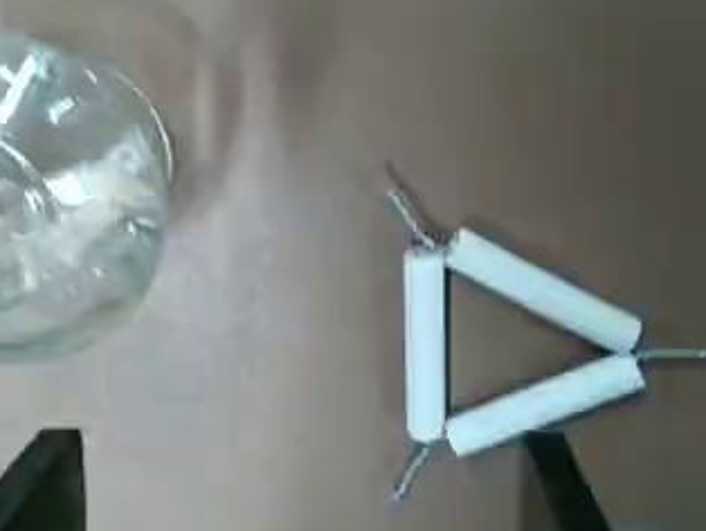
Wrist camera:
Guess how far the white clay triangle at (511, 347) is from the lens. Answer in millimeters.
About 248 millimetres
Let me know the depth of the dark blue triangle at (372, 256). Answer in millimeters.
I can't find the dark blue triangle in this picture.
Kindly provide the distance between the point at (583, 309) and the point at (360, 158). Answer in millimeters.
About 72 millimetres
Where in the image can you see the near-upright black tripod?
No near-upright black tripod in view, so I can't say.
